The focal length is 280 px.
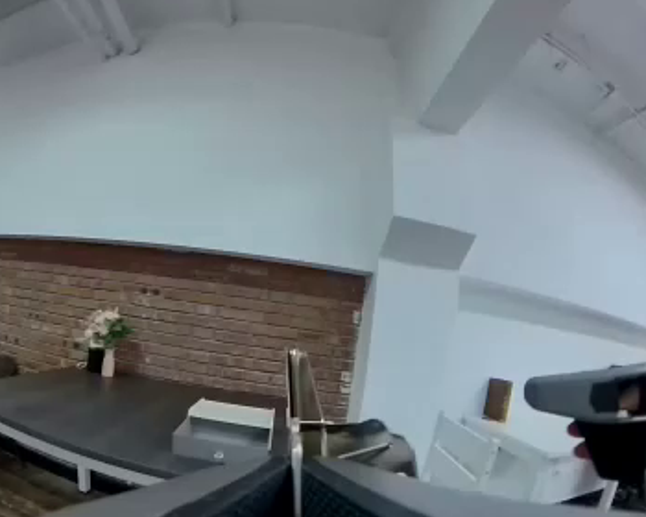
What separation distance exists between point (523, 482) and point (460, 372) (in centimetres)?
86.7

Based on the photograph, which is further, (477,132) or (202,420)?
(477,132)

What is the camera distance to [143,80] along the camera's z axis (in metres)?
1.452

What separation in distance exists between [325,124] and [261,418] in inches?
56.31

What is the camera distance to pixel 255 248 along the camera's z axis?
1271mm

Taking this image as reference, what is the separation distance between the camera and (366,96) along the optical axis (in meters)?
1.573

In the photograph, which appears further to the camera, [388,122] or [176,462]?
[388,122]

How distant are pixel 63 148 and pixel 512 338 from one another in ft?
9.578

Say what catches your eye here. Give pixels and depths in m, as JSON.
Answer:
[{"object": "container", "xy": [227, 421], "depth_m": 0.641}]

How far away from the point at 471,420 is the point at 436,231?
1018mm

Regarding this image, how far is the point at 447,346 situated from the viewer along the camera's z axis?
1208 millimetres

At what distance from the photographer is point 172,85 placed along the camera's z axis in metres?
1.455

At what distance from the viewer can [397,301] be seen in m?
1.232

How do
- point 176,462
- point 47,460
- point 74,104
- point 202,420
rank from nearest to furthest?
point 176,462 < point 202,420 < point 47,460 < point 74,104

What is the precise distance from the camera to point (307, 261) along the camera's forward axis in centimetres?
129.0

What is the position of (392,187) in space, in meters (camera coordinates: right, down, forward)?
(0.298, -0.309, 1.214)

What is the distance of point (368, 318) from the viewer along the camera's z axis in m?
1.284

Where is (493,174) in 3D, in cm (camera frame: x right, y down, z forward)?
(96.9, -50.2, 150.4)
